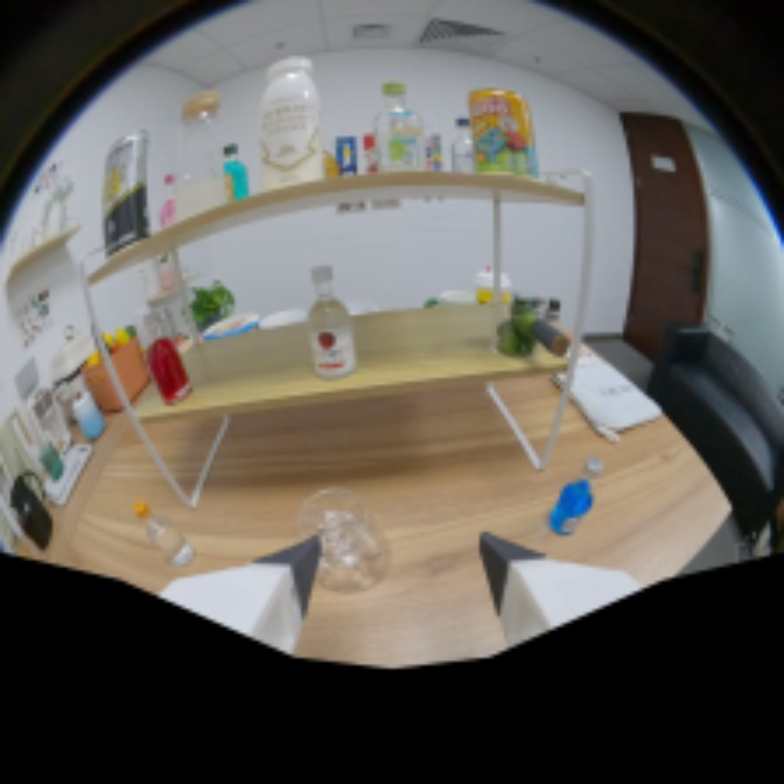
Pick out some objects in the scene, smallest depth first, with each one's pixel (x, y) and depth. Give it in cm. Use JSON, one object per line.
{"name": "clear glass bowl", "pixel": [355, 554], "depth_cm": 23.1}
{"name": "small bottle with orange cap", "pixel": [162, 533], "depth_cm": 23.2}
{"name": "red bottle", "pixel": [166, 369], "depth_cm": 24.5}
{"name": "blue bottle", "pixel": [239, 176], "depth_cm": 24.5}
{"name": "blue bottle", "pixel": [575, 502], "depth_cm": 25.1}
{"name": "white bottle", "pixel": [463, 159], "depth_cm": 25.2}
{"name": "white bottle", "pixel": [334, 351], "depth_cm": 25.7}
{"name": "two-tier wooden shelf", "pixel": [446, 344], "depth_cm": 31.9}
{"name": "white notebook", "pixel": [607, 397], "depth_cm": 44.6}
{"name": "white bottle", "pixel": [148, 271], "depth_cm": 100.8}

